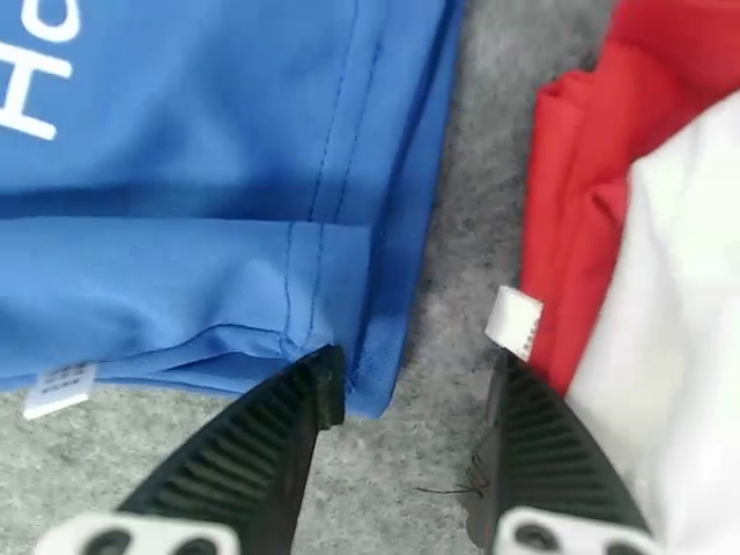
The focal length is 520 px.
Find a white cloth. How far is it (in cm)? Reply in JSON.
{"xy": [653, 392], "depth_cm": 9.3}
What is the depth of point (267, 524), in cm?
8.2
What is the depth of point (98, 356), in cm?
12.5
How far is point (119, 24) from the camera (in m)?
0.106
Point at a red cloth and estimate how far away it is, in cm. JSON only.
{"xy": [668, 63], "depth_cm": 9.7}
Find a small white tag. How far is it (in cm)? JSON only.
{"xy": [63, 387], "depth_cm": 12.1}
